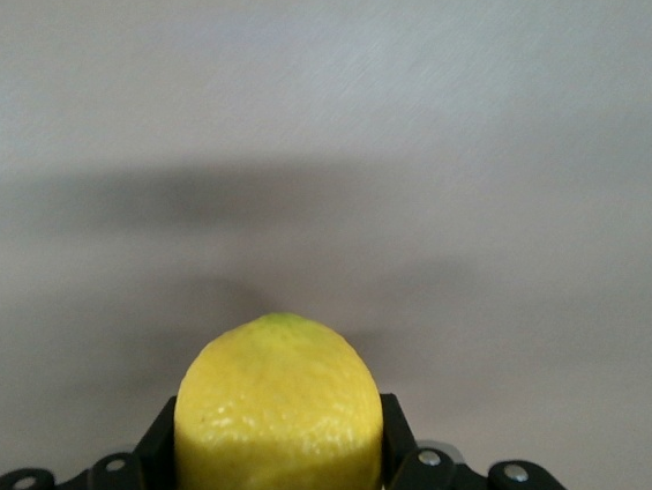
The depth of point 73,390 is 0.208 meters.
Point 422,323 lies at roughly 0.203 meters from the camera.
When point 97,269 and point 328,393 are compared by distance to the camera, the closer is point 328,393.
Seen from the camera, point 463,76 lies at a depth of 0.179 meters.
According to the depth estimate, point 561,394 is 0.211 meters from the camera.
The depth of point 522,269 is 0.198 meters.
